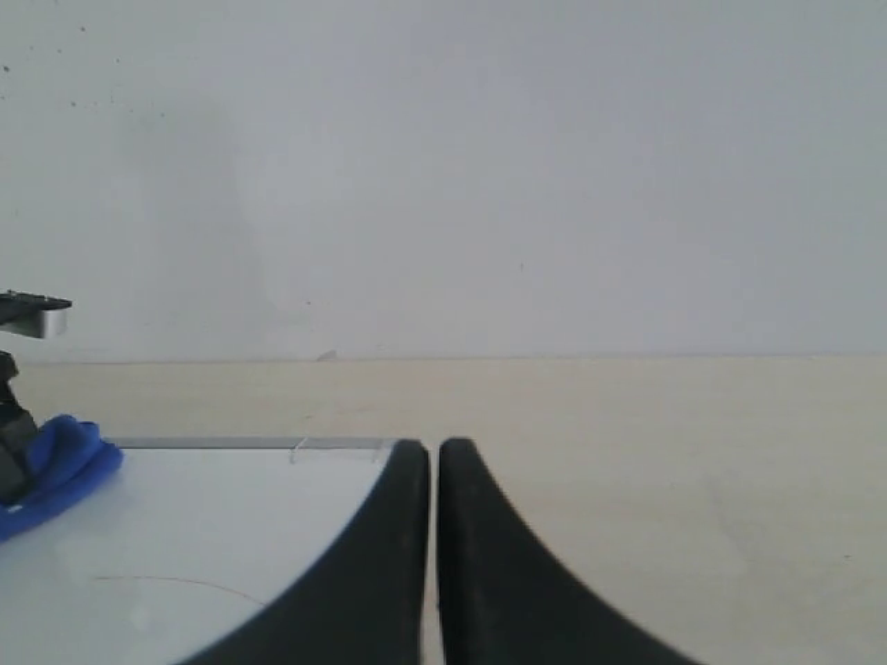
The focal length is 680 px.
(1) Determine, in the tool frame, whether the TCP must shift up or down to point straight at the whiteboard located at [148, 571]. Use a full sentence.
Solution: For pointing at the whiteboard located at [148, 571], the required vertical shift in the gripper's own frame is down.
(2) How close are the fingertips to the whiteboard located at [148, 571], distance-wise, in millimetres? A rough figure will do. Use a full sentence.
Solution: The whiteboard located at [148, 571] lies roughly 382 millimetres from the fingertips.
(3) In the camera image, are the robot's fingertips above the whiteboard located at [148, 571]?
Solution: Yes.
